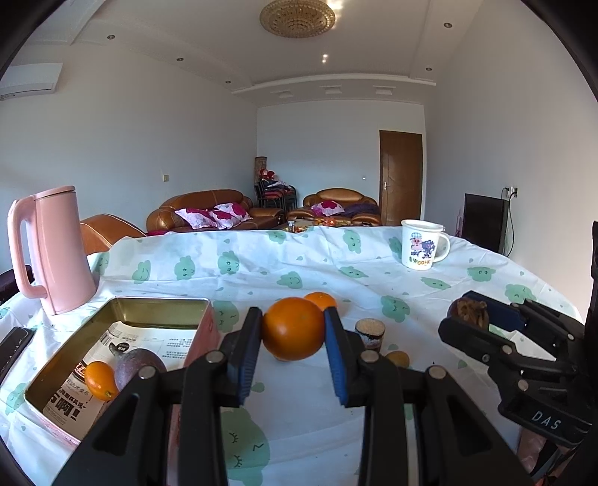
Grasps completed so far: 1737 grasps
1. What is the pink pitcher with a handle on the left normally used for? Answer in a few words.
Holding and pouring drinks
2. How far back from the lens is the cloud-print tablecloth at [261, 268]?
Around 452mm.
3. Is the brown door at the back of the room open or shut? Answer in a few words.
Shut
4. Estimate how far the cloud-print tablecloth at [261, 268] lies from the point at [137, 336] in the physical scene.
Around 273mm.
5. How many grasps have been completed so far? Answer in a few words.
1737 grasps
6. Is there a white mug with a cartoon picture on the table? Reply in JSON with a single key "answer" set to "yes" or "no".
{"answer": "yes"}
